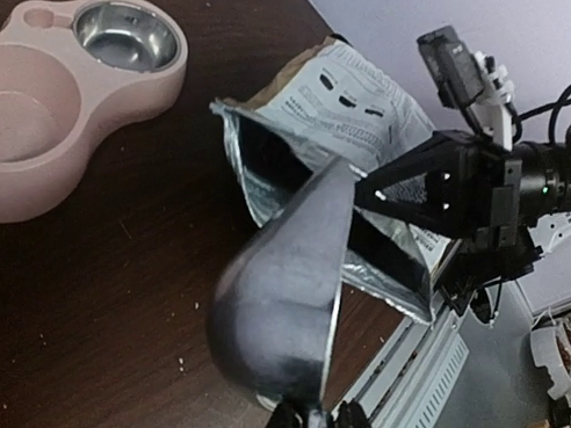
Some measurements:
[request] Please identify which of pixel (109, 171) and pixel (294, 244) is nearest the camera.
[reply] pixel (294, 244)
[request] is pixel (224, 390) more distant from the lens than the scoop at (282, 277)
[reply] yes
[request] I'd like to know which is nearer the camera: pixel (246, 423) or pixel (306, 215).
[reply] pixel (306, 215)
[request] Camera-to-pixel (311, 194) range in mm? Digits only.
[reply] 123
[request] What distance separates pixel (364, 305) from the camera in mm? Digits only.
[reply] 444
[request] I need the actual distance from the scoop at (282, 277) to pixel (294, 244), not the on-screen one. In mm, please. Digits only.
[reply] 11
